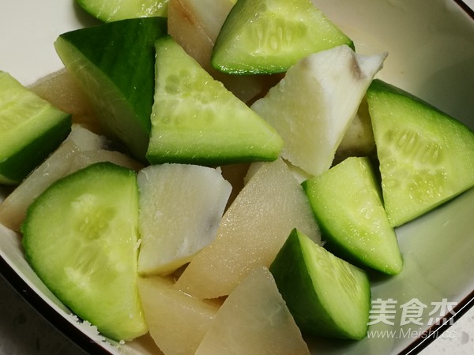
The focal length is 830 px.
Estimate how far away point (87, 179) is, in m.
0.202
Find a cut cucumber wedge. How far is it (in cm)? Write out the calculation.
Location: (90, 246)
Endpoints: (74, 173), (110, 338)
Span in pixels = sqrt((110 - 74)^2 + (338 - 173)^2) = 169 px
Real span ≈ 4.0 cm
Distance = focal length * real span / span in pixels = 830 * 4.0 / 169 = 19.6 cm
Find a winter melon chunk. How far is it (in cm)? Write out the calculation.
Location: (250, 232)
Endpoints: (193, 295), (296, 180)
Span in pixels = sqrt((296 - 193)^2 + (295 - 180)^2) = 154 px
Real span ≈ 3.9 cm
Distance = focal length * real span / span in pixels = 830 * 3.9 / 154 = 21.0 cm
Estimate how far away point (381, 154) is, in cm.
22.8
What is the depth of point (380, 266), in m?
0.216
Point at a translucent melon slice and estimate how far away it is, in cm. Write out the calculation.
Location: (317, 104)
Endpoints: (283, 156), (352, 50)
Span in pixels = sqrt((352 - 283)^2 + (156 - 50)^2) = 126 px
Real span ≈ 3.4 cm
Distance = focal length * real span / span in pixels = 830 * 3.4 / 126 = 22.4 cm
